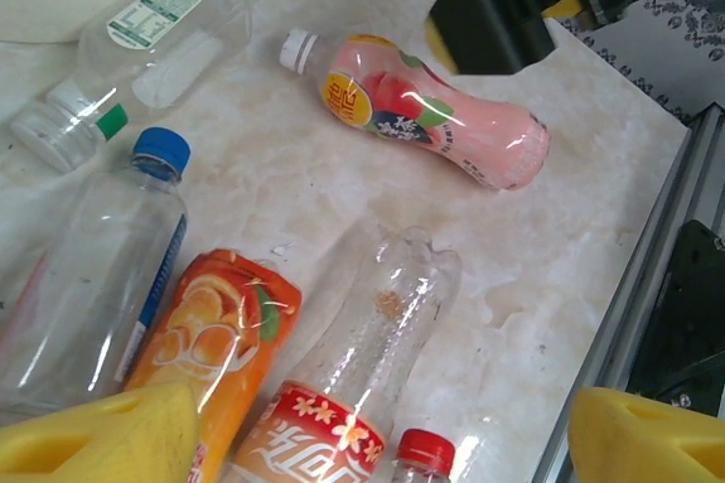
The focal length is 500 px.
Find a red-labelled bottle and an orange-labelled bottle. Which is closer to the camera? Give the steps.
Red-labelled bottle: at (363, 338), depth ≈ 26.5 cm
Orange-labelled bottle: at (225, 325), depth ≈ 22.9 cm
Compare the depths: 22.9 < 26.5
Closer to the camera: orange-labelled bottle
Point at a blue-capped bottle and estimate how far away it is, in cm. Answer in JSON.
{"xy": [86, 275], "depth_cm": 24.4}
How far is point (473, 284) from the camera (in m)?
0.361
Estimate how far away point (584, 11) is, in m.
0.227
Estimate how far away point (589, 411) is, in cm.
8.6
